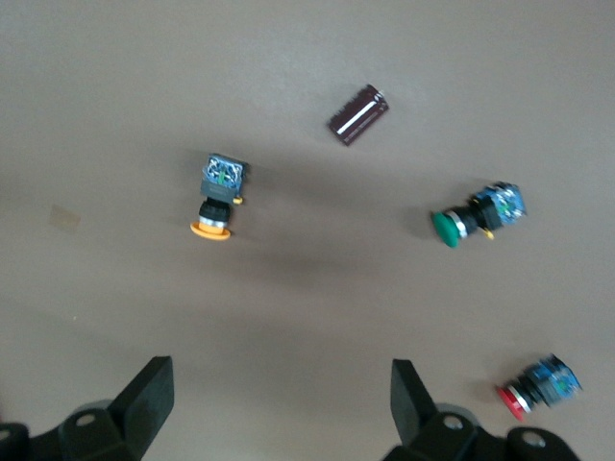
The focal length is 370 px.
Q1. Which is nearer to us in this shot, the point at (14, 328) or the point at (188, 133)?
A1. Going with the point at (188, 133).

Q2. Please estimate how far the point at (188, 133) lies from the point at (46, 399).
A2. It comes to 14.8 inches.

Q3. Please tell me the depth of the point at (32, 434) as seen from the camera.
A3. Roughly 18.4 inches.

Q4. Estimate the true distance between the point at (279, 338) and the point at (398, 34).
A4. They're about 13.1 inches apart.

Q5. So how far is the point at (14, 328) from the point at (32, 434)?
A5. I get 6.0 inches.

